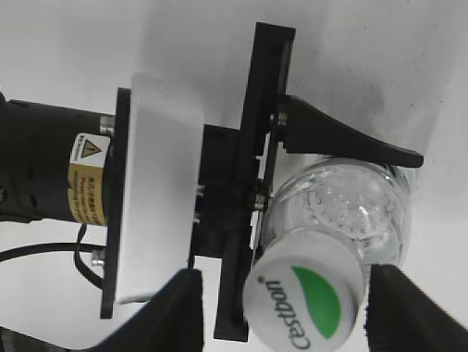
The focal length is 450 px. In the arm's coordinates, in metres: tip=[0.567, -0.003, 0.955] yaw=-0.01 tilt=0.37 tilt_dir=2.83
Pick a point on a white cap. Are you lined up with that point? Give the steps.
White cap: pixel (303, 291)
Where the gripper would land: (296, 285)
Offset right in the image ≈ 0.002 m
Offset up in the image ≈ -0.001 m
Image right, in the arm's axes = (cos(yaw), sin(yaw)) = (cos(-0.01), sin(-0.01)) = (1.000, -0.010)
Image up, in the arm's axes = (-sin(yaw), cos(yaw)) = (0.010, 1.000)
Move = offset right · image right + offset up · image up = 0.002 · (1.000, -0.010) + (-0.001) · (0.010, 1.000) = (0.002, -0.001) m
Goal = tip + move = (0.567, -0.003) + (0.002, -0.001) = (0.569, -0.004) m
Length of the move = √(0.002² + (-0.001)²) = 0.002 m
Lined up (within 0.02 m)? 0.002 < 0.02, so yes
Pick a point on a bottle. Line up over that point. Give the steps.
Bottle: pixel (337, 221)
Where the gripper would land: (296, 285)
Offset right in the image ≈ -0.003 m
Offset up in the image ≈ -0.003 m
Image right, in the arm's axes = (cos(yaw), sin(yaw)) = (cos(-0.01), sin(-0.01)) = (1.000, -0.010)
Image up, in the arm's axes = (-sin(yaw), cos(yaw)) = (0.010, 1.000)
Move = offset right · image right + offset up · image up = -0.003 · (1.000, -0.010) + (-0.003) · (0.010, 1.000) = (-0.003, -0.003) m
Goal = tip + move = (0.567, -0.003) + (-0.003, -0.003) = (0.564, -0.006) m
Length of the move = √((-0.003)² + (-0.003)²) = 0.004 m
Lined up already (within 0.02 m)? 0.004 < 0.02, so yes
